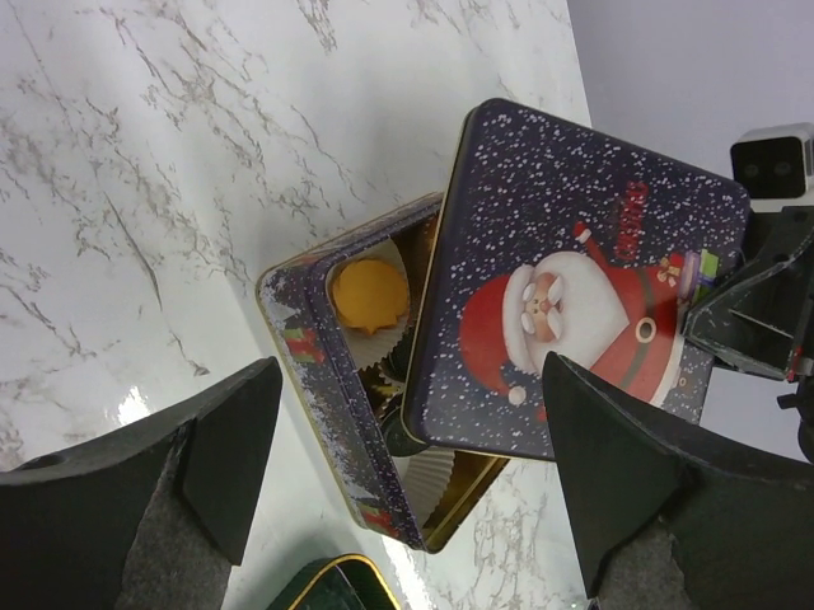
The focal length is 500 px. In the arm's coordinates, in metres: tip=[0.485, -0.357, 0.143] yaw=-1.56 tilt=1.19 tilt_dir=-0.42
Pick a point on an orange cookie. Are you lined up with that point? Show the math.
Orange cookie: pixel (369, 291)
Spot straight below the gripper: (218, 369)
Gap right in the image ≈ 0.079 m
Gap up in the image ≈ 0.044 m
Image right, in the arm's axes = (cos(yaw), sin(yaw)) = (cos(-1.56), sin(-1.56)) = (0.011, -1.000)
Image up, in the arm's axes = (-sin(yaw), cos(yaw)) = (1.000, 0.011)
Move = gap right * image right + gap up * image up = 0.079 * (0.011, -1.000) + 0.044 * (1.000, 0.011) = (0.045, -0.079) m
Goal = tip + move = (0.485, -0.357) + (0.045, -0.079) = (0.530, -0.436) m
Length of the move = sqrt(0.045^2 + (-0.079)^2) = 0.091 m
Lined up (within 0.02 m)? 0.091 >= 0.02, so no
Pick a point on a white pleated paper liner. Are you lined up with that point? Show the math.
White pleated paper liner: pixel (369, 348)
Spot straight below the gripper: (218, 369)
Gap right in the image ≈ 0.083 m
Gap up in the image ≈ 0.012 m
Image right, in the arm's axes = (cos(yaw), sin(yaw)) = (cos(-1.56), sin(-1.56)) = (0.011, -1.000)
Image up, in the arm's axes = (-sin(yaw), cos(yaw)) = (1.000, 0.011)
Move = gap right * image right + gap up * image up = 0.083 * (0.011, -1.000) + 0.012 * (1.000, 0.011) = (0.013, -0.083) m
Goal = tip + move = (0.485, -0.357) + (0.013, -0.083) = (0.498, -0.440) m
Length of the move = sqrt(0.013^2 + (-0.083)^2) = 0.084 m
Lined up (within 0.02 m)? 0.084 >= 0.02, so no
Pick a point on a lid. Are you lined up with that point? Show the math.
Lid: pixel (580, 238)
Spot straight below the gripper: (218, 369)
Gap right in the image ≈ 0.123 m
Gap up in the image ≈ 0.064 m
Image right, in the arm's axes = (cos(yaw), sin(yaw)) = (cos(-1.56), sin(-1.56)) = (0.011, -1.000)
Image up, in the arm's axes = (-sin(yaw), cos(yaw)) = (1.000, 0.011)
Move = gap right * image right + gap up * image up = 0.123 * (0.011, -1.000) + 0.064 * (1.000, 0.011) = (0.065, -0.122) m
Goal = tip + move = (0.485, -0.357) + (0.065, -0.122) = (0.550, -0.479) m
Length of the move = sqrt(0.065^2 + (-0.122)^2) = 0.138 m
Lined up (within 0.02 m)? 0.138 >= 0.02, so no
